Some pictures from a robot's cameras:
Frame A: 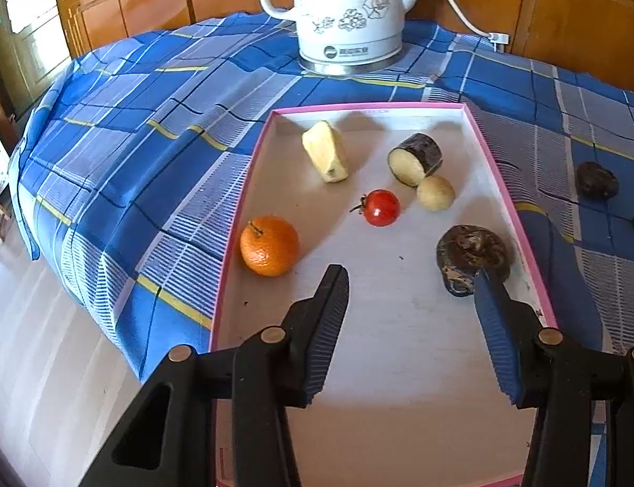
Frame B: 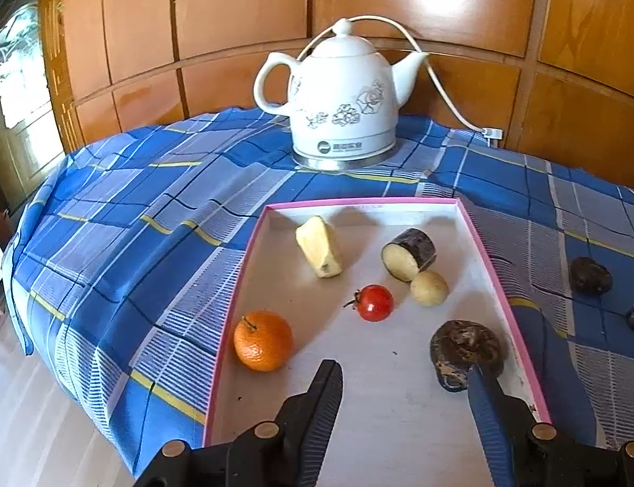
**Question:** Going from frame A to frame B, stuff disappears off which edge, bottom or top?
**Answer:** bottom

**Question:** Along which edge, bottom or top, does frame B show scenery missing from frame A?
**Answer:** top

